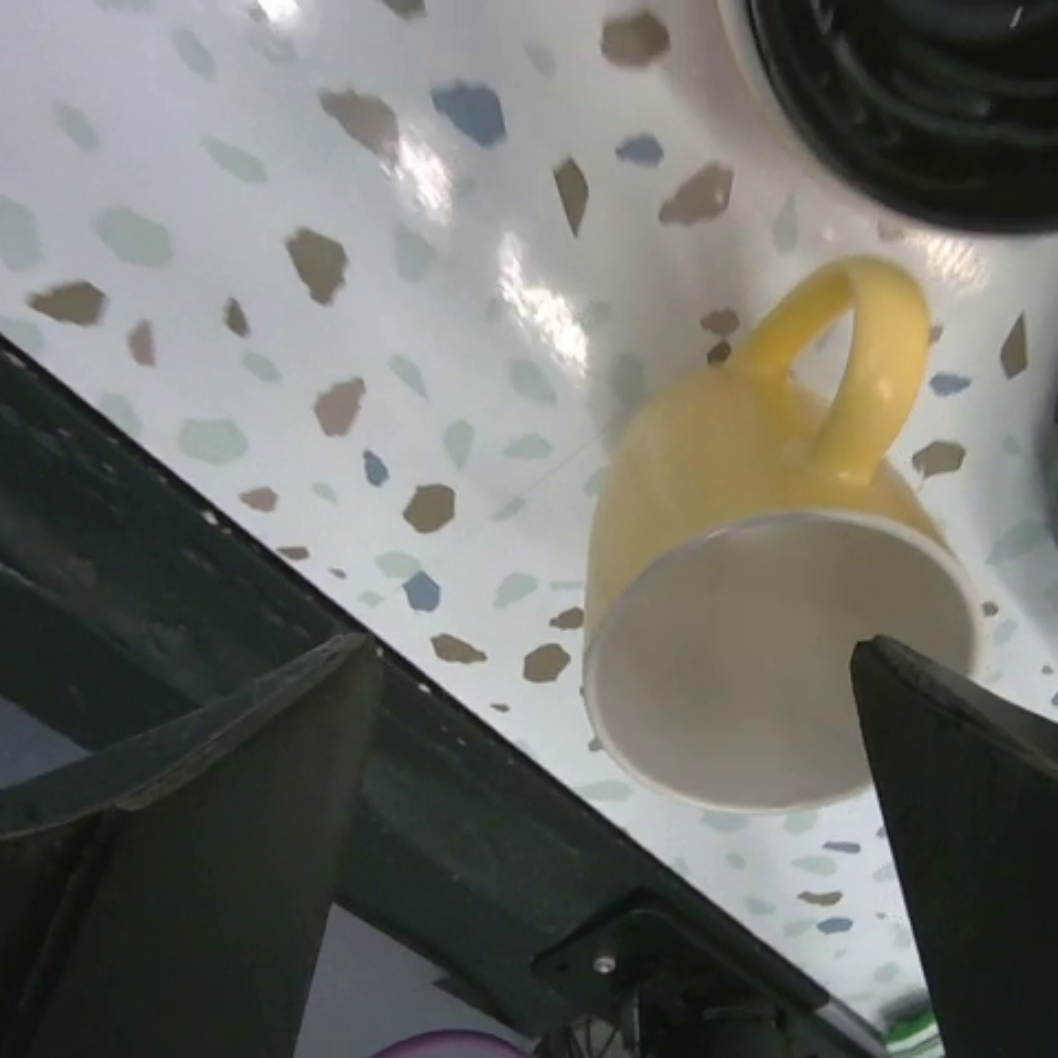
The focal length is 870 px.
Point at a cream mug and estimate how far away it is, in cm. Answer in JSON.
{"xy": [765, 479], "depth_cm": 16.5}
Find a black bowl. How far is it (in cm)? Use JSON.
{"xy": [981, 115], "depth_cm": 17.5}
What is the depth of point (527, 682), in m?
0.307
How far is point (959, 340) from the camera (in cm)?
24.4
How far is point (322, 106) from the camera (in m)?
0.208
